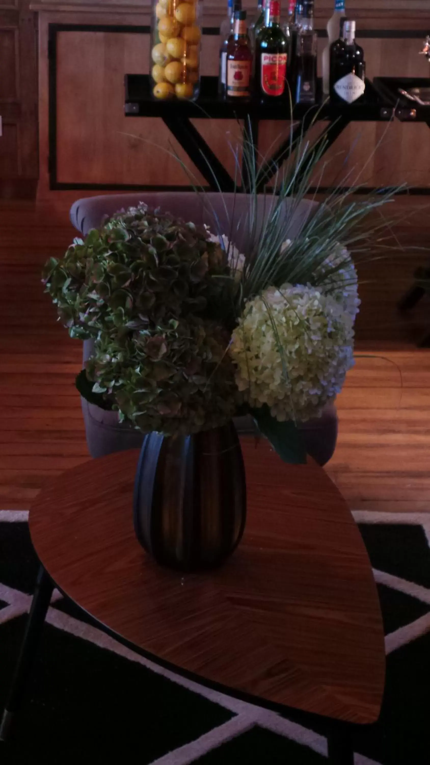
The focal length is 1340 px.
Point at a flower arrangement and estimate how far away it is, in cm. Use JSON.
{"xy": [217, 313], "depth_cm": 197.1}
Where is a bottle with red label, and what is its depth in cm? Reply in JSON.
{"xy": [239, 60], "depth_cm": 385.7}
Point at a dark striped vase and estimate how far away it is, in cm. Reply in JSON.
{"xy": [190, 497], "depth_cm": 204.5}
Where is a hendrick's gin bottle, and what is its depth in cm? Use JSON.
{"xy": [347, 67], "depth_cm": 396.4}
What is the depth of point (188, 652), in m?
1.96
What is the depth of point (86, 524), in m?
2.21
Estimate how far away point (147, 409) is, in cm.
192.2
